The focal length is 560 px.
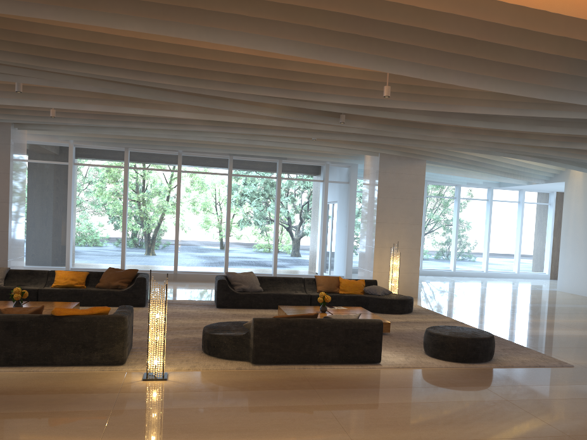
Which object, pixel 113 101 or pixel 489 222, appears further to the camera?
pixel 489 222

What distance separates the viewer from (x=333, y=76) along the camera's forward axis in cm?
774

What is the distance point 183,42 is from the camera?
22.7ft

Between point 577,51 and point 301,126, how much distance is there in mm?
5155

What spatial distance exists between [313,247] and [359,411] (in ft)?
36.7

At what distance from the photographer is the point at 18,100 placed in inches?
387

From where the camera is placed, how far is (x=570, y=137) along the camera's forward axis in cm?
1063

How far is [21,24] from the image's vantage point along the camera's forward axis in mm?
6541

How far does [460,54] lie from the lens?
6.04 m

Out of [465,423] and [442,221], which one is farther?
[442,221]

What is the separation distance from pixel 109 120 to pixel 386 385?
26.2 ft

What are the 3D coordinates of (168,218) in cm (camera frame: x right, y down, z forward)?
(-345, -4, 1566)

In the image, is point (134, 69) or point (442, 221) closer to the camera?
point (134, 69)

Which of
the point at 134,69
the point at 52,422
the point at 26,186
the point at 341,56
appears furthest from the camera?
the point at 26,186

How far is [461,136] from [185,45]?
5621 mm

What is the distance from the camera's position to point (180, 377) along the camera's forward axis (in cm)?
622

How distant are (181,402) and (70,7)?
3.80 m

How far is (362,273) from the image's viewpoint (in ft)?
48.6

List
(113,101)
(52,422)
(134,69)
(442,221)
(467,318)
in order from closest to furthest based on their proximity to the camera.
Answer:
(52,422), (134,69), (113,101), (467,318), (442,221)

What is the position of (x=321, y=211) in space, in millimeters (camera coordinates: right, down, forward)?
(818, -255, 16447)

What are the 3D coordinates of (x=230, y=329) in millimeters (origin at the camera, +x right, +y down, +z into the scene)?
(-829, 1451, 7404)

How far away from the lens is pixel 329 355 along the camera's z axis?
692 centimetres

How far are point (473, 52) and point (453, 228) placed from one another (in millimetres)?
15970
